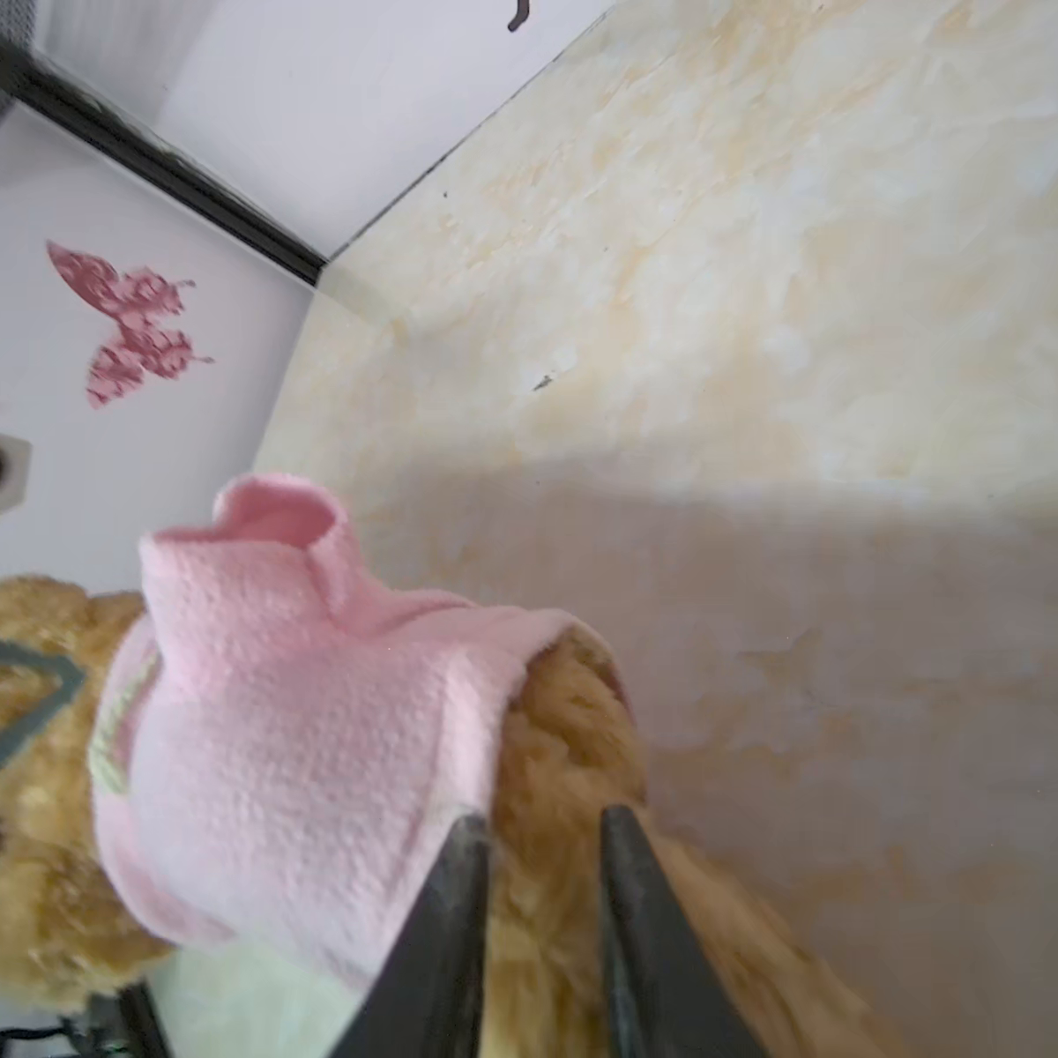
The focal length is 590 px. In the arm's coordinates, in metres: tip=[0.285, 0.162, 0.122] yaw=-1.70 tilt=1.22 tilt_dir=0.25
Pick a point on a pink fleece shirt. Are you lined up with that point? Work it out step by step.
Pink fleece shirt: pixel (291, 802)
Where the gripper would land if lowered straight down: (533, 840)
Gap right in the image ≈ -0.035 m
Gap up in the image ≈ 0.007 m
Image right, in the arm's axes = (cos(yaw), sin(yaw)) = (cos(-1.70), sin(-1.70)) = (-0.129, -0.992)
Image up, in the arm's axes = (-sin(yaw), cos(yaw)) = (0.992, -0.129)
Move = gap right × image right + gap up × image up = -0.035 × (-0.129, -0.992) + 0.007 × (0.992, -0.129) = (0.011, 0.034) m
New position = tip + move = (0.285, 0.162) + (0.011, 0.034) = (0.296, 0.196) m
Distance to move = √(0.011² + 0.034²) = 0.036 m
Lined up (within 0.02 m)? 0.036 ≥ 0.02, so no
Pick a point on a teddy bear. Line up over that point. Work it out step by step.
Teddy bear: pixel (62, 942)
Where the gripper would land if lowered straight down: (533, 840)
Gap right in the image ≈ -0.162 m
Gap up in the image ≈ -0.013 m
Image right, in the arm's axes = (cos(yaw), sin(yaw)) = (cos(-1.70), sin(-1.70)) = (-0.129, -0.992)
Image up, in the arm's axes = (-sin(yaw), cos(yaw)) = (0.992, -0.129)
Move = gap right × image right + gap up × image up = -0.162 × (-0.129, -0.992) + (-0.013) × (0.992, -0.129) = (0.008, 0.162) m
New position = tip + move = (0.285, 0.162) + (0.008, 0.162) = (0.293, 0.324) m
Distance to move = √(0.008² + 0.162²) = 0.162 m
Lined up before the move (within 0.02 m)? 0.162 ≥ 0.02, so no
